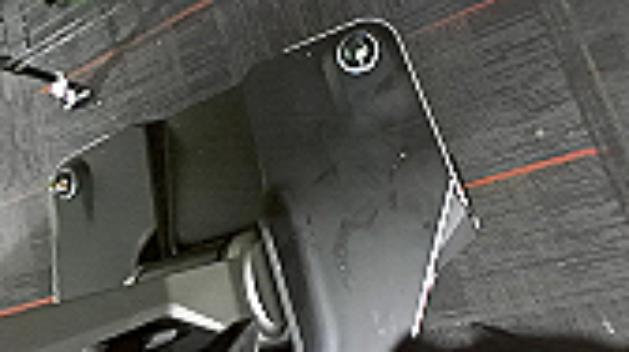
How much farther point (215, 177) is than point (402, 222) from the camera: 0.13 m.
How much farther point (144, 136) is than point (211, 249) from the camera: 0.14 m.
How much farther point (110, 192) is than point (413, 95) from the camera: 0.13 m.
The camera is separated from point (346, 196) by 0.41 m.
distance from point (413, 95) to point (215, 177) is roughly 0.32 m
